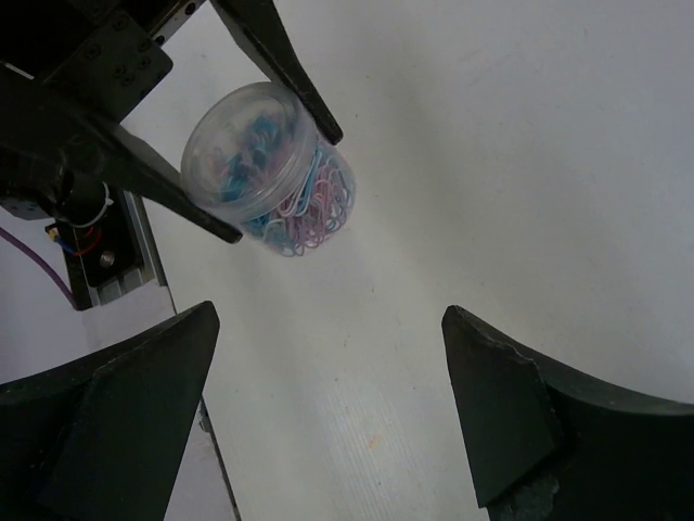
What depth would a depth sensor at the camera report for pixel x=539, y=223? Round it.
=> Around 38 centimeters
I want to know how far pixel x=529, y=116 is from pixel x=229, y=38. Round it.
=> Around 37 centimeters
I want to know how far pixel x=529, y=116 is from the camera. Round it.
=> Around 40 centimeters
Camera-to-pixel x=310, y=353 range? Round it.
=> Around 41 centimeters
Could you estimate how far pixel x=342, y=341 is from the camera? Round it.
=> Around 40 centimeters
